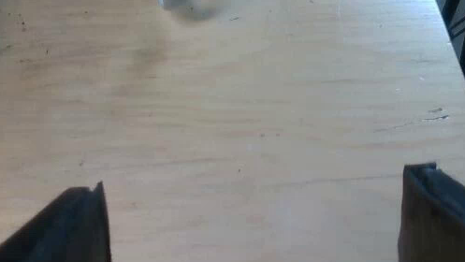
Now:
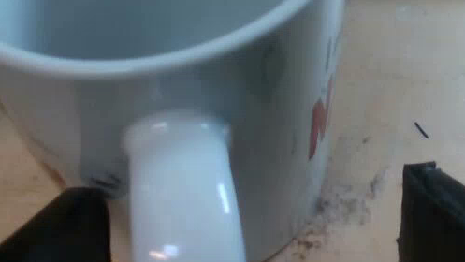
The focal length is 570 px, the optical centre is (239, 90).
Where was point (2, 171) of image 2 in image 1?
out of view
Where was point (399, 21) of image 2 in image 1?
out of view
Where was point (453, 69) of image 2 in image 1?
out of view
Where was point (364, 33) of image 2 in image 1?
out of view
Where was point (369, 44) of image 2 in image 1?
out of view
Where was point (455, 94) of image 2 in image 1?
out of view
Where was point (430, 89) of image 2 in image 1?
out of view
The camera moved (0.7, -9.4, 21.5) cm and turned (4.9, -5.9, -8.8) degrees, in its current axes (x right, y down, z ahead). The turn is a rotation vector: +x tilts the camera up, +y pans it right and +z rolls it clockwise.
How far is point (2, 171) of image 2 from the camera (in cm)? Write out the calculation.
Same point in image 1: out of view, so can't triangulate
Depth by eye ≈ 19.0 cm
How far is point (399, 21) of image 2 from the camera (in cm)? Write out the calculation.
Same point in image 1: out of view, so can't triangulate
Depth by eye ≈ 22.2 cm
